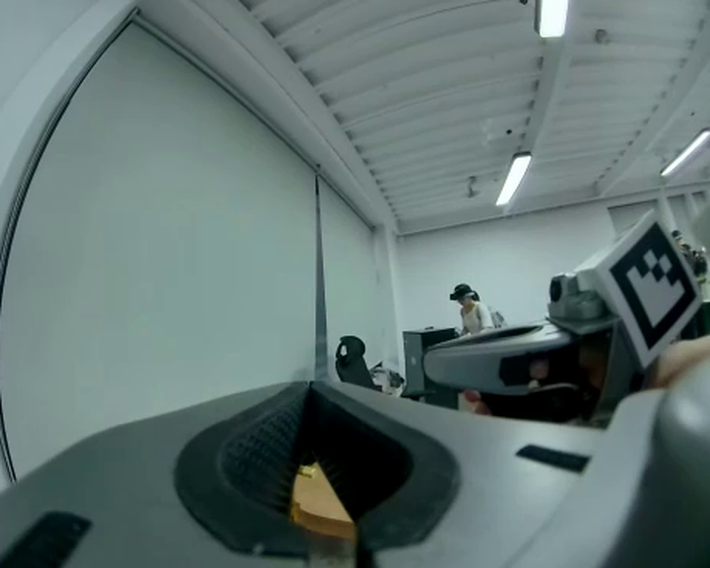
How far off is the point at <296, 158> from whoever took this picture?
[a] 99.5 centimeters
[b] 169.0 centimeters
b
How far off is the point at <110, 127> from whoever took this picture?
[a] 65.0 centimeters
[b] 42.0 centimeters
b
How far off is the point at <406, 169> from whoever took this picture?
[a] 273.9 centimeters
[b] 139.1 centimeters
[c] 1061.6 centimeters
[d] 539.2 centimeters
a
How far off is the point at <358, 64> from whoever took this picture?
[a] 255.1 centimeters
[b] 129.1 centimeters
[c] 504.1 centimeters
b
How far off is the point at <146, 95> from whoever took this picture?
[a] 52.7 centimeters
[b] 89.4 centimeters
a
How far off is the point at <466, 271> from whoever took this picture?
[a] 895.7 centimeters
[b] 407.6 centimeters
b
